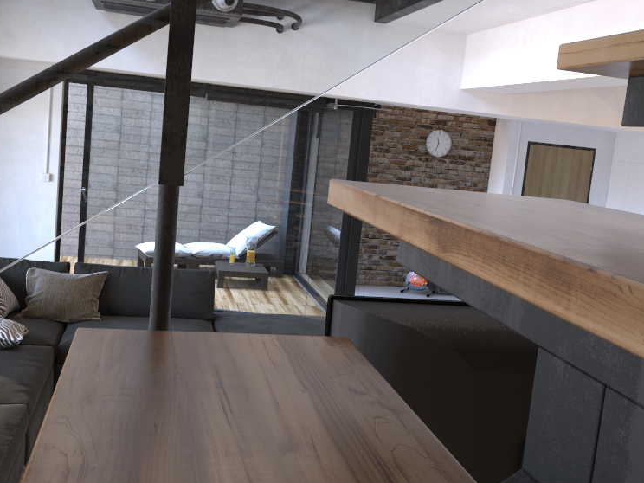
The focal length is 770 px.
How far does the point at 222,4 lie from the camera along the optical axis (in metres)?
0.88

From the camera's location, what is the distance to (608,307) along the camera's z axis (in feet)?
1.10

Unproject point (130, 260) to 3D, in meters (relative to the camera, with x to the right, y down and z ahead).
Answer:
(-1.77, 0.17, 7.16)

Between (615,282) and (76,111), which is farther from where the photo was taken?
(76,111)

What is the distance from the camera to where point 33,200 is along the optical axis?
870 millimetres

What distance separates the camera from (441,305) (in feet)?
3.26

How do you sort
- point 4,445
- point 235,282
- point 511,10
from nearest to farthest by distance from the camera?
point 4,445, point 511,10, point 235,282

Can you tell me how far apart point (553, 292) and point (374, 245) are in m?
9.86

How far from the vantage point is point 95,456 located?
53 centimetres

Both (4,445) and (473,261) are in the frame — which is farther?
(4,445)

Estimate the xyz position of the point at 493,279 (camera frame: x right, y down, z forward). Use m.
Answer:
(0.10, 0.02, 0.45)

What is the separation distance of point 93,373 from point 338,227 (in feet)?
20.6

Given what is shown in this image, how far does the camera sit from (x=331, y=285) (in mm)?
7035

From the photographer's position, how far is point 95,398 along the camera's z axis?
639 mm

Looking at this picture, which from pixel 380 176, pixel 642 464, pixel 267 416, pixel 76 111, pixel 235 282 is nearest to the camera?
pixel 642 464

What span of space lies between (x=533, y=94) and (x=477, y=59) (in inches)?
29.7

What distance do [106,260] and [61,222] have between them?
21.4 ft

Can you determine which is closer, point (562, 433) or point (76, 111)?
point (562, 433)

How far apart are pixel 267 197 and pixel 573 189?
504 centimetres

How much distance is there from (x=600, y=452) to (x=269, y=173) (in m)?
6.55

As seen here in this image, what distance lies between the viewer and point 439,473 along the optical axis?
55cm

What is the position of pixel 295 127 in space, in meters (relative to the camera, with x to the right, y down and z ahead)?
(-0.23, -1.02, 6.88)

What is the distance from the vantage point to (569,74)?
4696 mm
